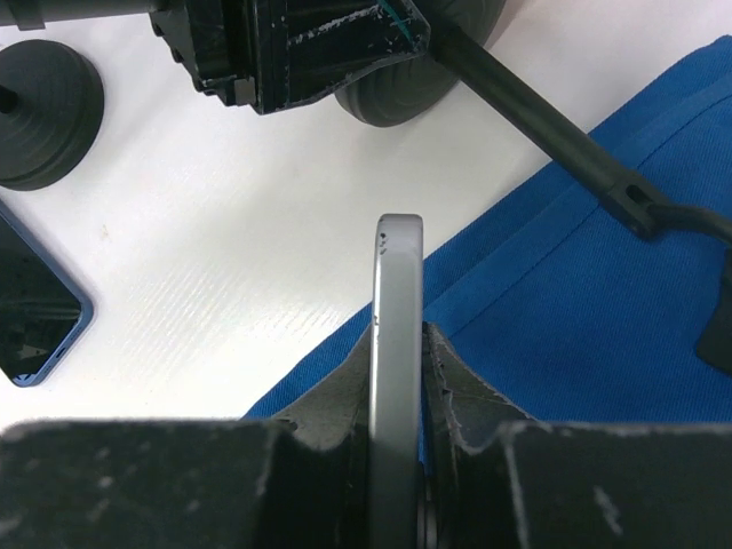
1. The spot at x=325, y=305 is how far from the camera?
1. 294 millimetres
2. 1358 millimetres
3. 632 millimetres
1.
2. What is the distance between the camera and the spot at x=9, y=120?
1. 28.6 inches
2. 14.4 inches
2.
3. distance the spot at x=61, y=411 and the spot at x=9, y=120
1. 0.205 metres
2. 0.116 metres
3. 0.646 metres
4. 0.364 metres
1.
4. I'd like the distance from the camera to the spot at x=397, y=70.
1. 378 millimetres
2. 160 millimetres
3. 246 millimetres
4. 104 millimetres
3.
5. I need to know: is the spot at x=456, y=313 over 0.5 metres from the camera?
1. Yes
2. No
2.
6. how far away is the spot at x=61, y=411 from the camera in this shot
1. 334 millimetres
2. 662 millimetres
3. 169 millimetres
1.
